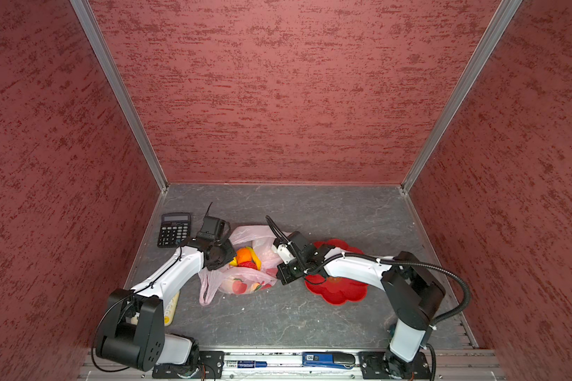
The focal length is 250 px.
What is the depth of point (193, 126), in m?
1.028
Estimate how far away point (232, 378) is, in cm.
73.4
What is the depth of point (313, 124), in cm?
101.2
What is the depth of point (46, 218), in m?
0.627
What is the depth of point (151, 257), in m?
0.987
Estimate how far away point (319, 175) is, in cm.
122.7
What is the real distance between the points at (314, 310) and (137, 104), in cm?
99.1
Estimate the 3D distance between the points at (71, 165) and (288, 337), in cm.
81.3
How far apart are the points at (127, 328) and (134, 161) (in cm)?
76.4
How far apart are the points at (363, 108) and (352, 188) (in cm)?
39.5
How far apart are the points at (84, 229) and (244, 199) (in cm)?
61.7
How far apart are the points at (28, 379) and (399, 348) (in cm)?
87.7
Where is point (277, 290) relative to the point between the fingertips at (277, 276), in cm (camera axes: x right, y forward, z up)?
-0.2, 0.8, -5.4
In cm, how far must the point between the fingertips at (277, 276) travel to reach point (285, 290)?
6.0
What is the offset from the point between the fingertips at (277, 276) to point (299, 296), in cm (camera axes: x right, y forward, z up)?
7.8, -0.2, -7.0
